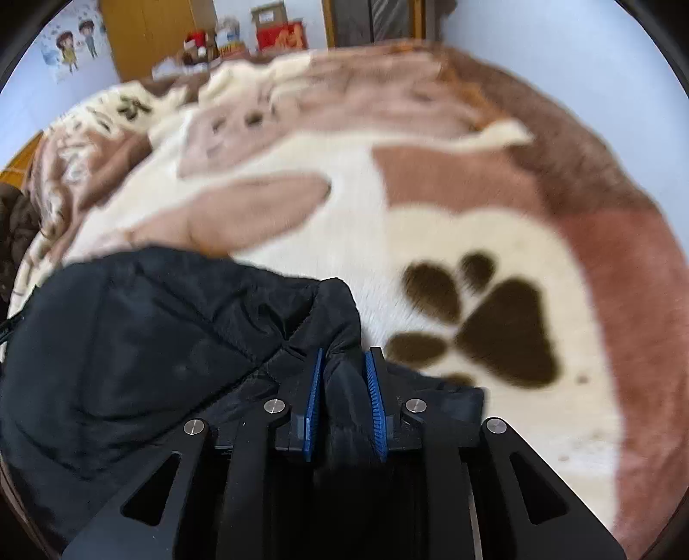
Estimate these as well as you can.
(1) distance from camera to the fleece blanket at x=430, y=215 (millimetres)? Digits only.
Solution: 195
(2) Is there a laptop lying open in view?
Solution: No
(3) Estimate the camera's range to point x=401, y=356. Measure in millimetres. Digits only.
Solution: 153
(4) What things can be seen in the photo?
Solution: A patterned blanket, black padded fabric, gripper jaws, and boxes in the background
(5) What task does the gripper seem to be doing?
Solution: Handling a black padded garment, perhaps folding or moving it
